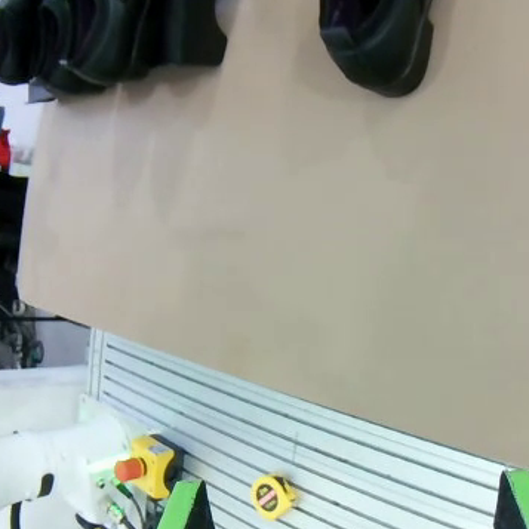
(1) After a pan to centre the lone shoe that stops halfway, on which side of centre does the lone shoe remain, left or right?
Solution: right
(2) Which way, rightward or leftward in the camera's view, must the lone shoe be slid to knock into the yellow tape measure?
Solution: leftward
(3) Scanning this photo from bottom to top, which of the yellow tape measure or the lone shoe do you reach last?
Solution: the lone shoe
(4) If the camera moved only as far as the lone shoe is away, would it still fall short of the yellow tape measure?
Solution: yes
